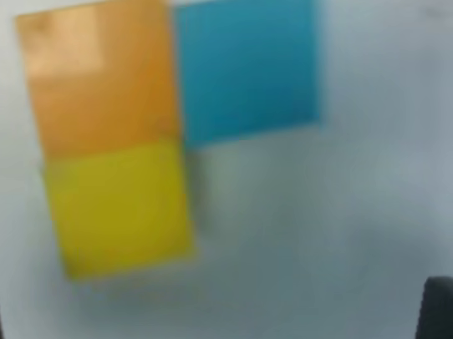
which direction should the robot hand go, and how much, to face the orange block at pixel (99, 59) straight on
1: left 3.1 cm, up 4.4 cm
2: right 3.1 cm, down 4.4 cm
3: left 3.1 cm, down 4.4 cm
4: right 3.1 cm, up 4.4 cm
1
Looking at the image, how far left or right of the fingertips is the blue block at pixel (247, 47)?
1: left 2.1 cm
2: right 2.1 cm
2
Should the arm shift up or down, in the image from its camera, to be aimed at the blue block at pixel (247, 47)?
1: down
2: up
2
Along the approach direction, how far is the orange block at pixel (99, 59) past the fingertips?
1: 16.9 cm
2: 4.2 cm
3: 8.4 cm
3
